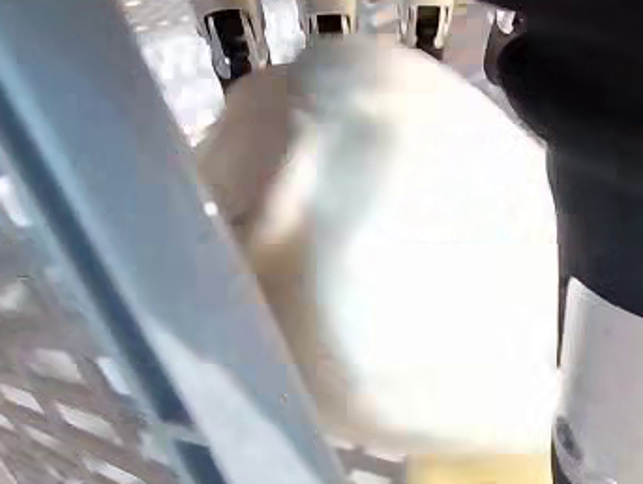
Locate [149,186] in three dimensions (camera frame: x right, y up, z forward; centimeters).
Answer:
(-2.5, 0.8, 8.9)

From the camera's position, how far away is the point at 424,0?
144 mm

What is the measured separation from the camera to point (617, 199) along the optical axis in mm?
61

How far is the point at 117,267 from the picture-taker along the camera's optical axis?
0.09 metres

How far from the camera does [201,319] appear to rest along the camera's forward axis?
0.10 m

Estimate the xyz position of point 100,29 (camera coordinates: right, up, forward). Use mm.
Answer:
(-30, 30, 83)

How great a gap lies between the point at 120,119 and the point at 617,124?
0.220 feet

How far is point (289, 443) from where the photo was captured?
10.6cm

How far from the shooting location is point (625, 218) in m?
0.06

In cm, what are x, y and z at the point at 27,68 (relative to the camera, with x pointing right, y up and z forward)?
(-3.8, 2.3, 7.9)

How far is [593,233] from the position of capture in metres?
0.07

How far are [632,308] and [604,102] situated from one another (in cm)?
2.9

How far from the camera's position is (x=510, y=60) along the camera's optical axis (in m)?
0.07

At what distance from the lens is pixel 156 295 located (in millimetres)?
91
